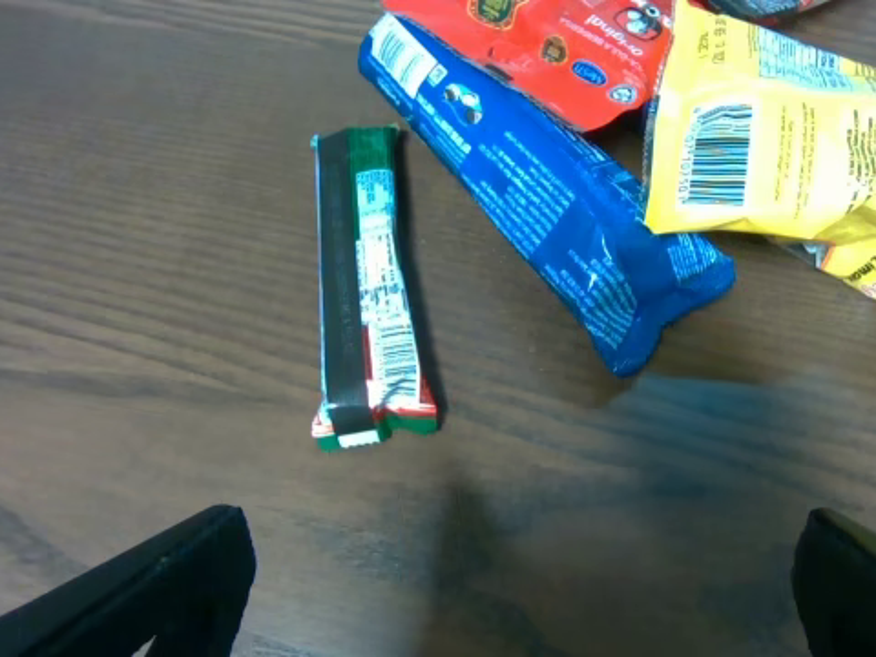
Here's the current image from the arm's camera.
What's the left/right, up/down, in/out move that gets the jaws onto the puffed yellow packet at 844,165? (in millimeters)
Right by 98 mm, up by 39 mm and forward by 110 mm.
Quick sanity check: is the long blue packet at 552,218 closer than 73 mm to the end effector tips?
No.
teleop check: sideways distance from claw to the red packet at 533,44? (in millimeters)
Right by 6 mm.
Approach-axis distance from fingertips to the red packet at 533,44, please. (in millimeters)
171 mm.
